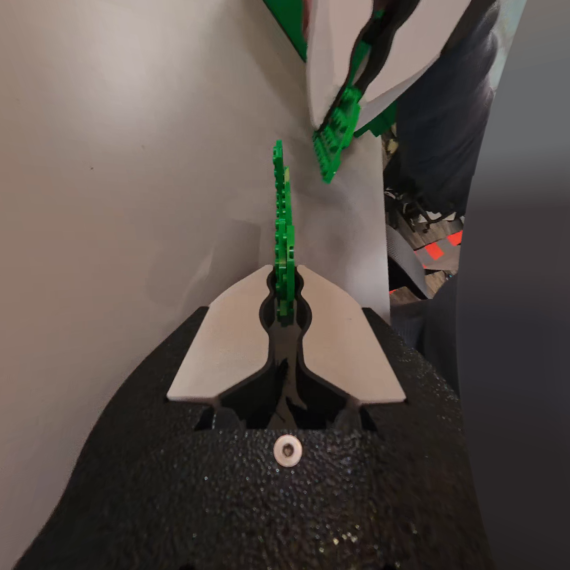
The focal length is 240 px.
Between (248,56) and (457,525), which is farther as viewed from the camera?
(248,56)

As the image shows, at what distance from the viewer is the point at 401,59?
0.107 metres

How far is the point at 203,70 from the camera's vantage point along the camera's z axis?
0.635 feet

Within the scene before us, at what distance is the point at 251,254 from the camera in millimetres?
166

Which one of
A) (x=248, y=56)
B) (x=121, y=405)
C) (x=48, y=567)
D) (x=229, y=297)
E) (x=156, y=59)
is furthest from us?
(x=248, y=56)

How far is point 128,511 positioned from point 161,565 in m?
0.010

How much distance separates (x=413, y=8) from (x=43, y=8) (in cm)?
17.9

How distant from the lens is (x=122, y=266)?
4.30 inches

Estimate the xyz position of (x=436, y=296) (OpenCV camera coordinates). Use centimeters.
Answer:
(16.9, 1.2, 26.6)

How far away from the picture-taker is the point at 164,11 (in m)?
0.183

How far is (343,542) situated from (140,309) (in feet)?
0.351

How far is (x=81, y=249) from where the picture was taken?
100mm

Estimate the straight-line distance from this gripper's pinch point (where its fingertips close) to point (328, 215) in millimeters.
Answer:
145

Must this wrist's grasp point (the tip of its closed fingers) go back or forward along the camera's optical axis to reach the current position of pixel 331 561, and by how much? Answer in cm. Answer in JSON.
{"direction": "back", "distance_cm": 10.7}

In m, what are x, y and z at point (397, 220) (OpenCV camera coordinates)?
(1.223, -0.698, 2.596)

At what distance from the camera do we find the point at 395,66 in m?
0.108

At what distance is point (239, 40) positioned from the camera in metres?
0.250

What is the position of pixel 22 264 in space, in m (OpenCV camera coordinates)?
(-0.096, -0.008, 0.087)

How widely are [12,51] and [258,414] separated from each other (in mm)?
206

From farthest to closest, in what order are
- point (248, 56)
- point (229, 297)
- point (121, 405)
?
1. point (248, 56)
2. point (229, 297)
3. point (121, 405)

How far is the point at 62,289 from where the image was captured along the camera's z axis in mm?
92

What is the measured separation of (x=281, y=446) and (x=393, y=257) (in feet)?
1.348

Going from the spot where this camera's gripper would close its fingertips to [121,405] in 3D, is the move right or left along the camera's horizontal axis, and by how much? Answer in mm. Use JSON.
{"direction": "left", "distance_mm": 42}

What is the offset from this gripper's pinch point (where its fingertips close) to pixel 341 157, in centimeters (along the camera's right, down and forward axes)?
(8.2, -17.6, 20.4)

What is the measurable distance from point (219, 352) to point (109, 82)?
0.166 metres

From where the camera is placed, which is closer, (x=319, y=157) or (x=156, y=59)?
(x=319, y=157)

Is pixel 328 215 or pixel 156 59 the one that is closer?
pixel 156 59
